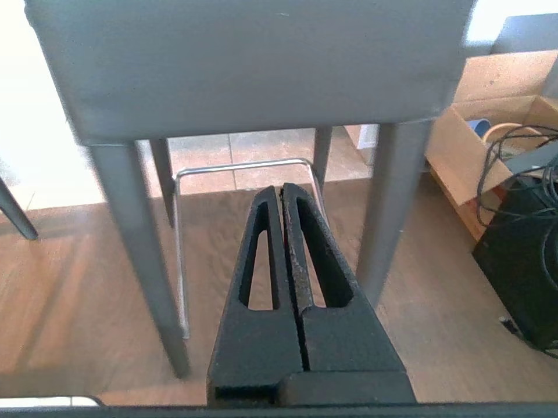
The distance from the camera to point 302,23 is 31.2 centimeters.
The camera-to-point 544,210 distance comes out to 68.9 centimeters.
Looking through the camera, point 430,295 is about 87.3 centimeters away.
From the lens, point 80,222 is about 100.2 centimeters away.
